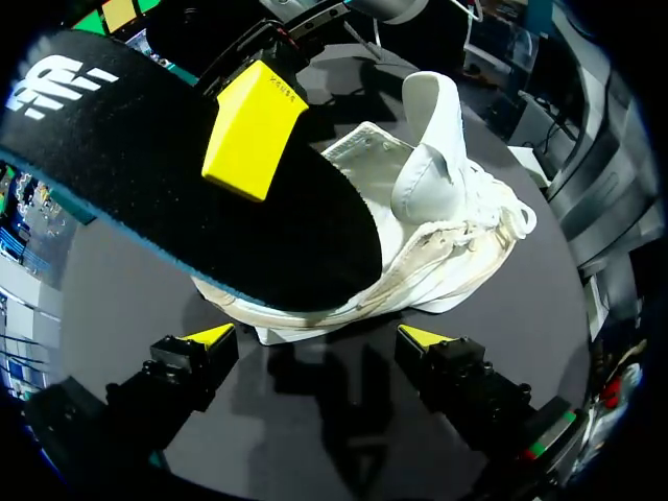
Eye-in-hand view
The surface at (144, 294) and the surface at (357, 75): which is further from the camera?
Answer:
the surface at (357, 75)
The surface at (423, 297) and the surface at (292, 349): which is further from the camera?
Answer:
the surface at (292, 349)
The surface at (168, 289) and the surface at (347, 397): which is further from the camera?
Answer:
the surface at (168, 289)
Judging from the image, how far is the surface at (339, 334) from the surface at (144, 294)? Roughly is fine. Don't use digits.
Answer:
two hundred thirty-five millimetres
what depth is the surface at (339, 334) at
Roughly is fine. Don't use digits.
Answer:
one hundred seventy-four millimetres
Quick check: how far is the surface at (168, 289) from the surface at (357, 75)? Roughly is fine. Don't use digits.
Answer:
five hundred thirty-eight millimetres
